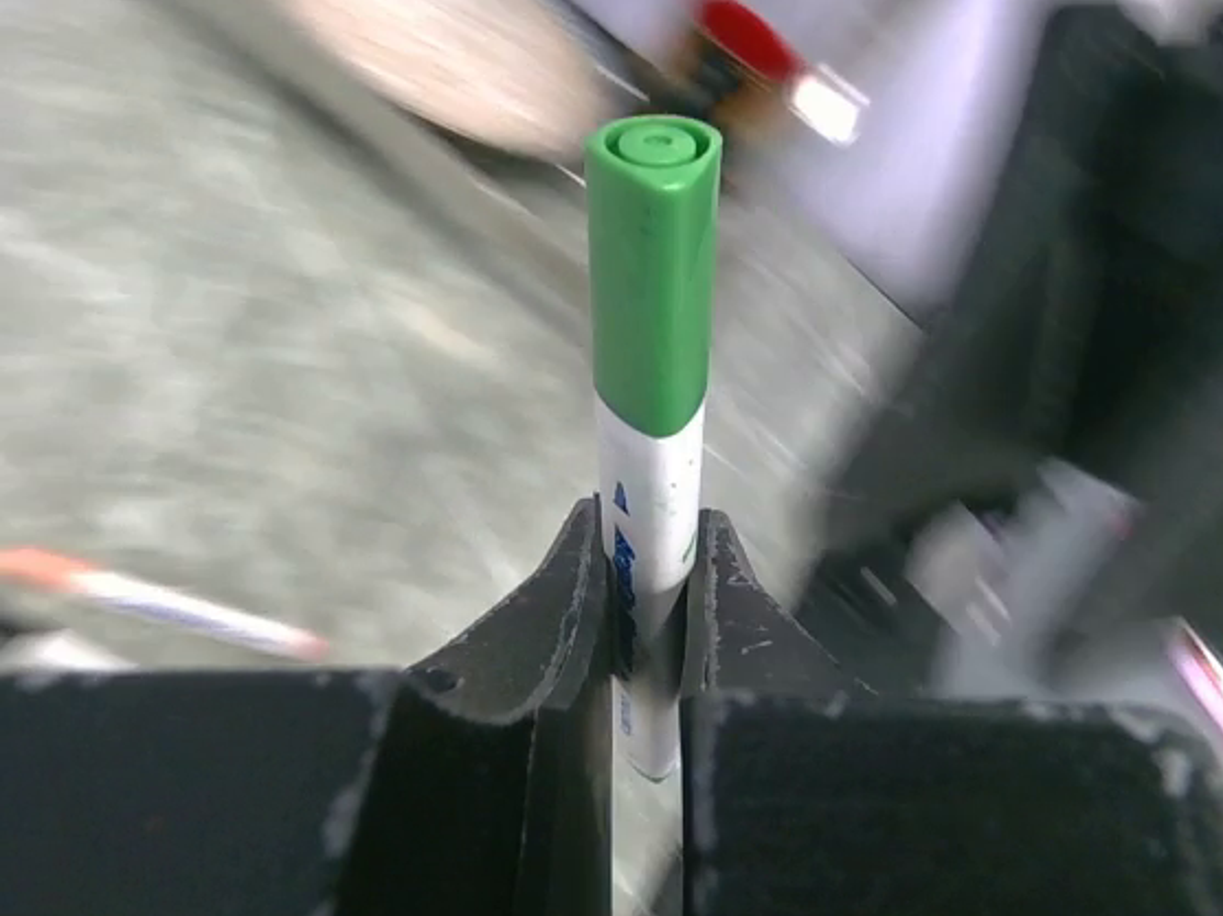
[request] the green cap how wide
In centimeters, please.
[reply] approximately 1.2 centimeters
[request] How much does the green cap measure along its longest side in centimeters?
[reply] approximately 3.3 centimeters
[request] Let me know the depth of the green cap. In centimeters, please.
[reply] approximately 7.5 centimeters
